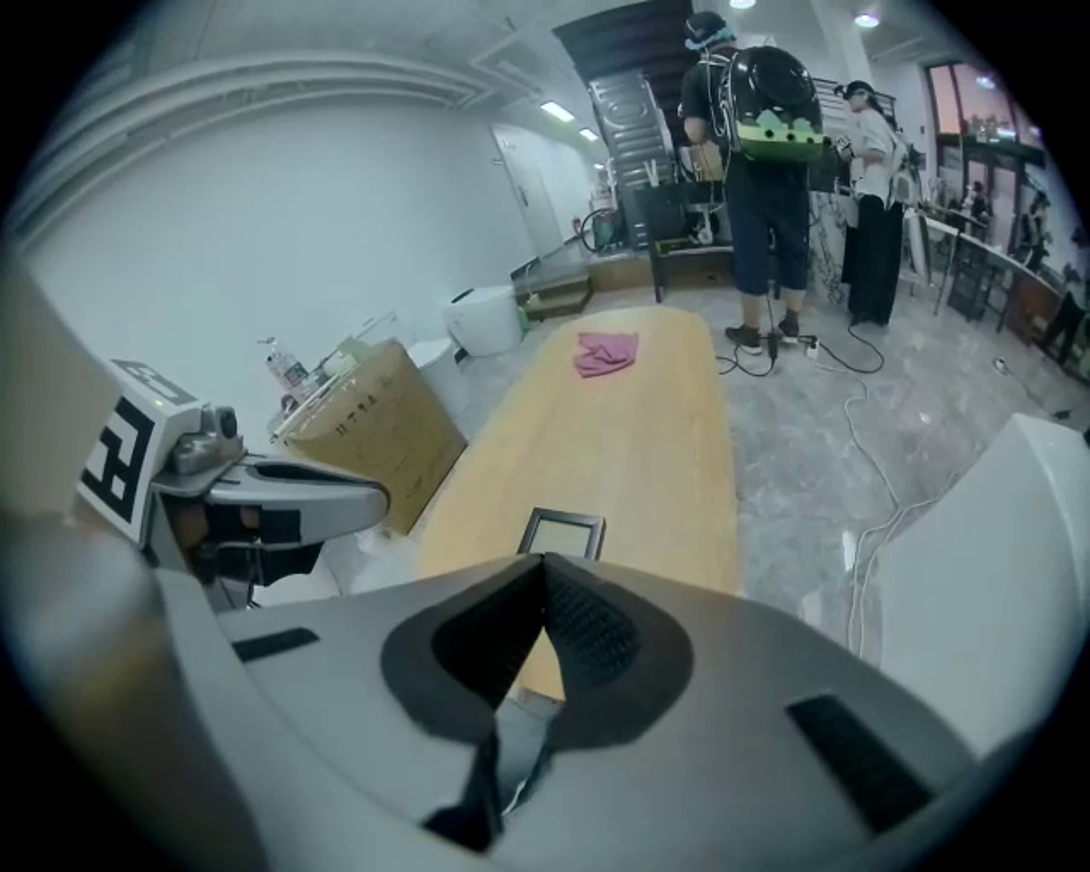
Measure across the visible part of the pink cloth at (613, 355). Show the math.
True size ≈ 13.6 cm
Endpoints: (580, 354), (634, 356)
Size in pixels = √((634 - 580)² + (356 - 354)²) = 54 px
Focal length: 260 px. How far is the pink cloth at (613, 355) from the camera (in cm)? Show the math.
Depth = focal length · true size / size in pixels = 260 · 13.6 / 54 = 65.5 cm
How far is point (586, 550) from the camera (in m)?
0.320
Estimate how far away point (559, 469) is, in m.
0.437
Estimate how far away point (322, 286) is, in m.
1.155
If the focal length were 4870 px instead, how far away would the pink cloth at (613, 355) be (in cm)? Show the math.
Depth = focal length · true size / size in pixels = 4870 · 13.6 / 54 = 1226.5 cm
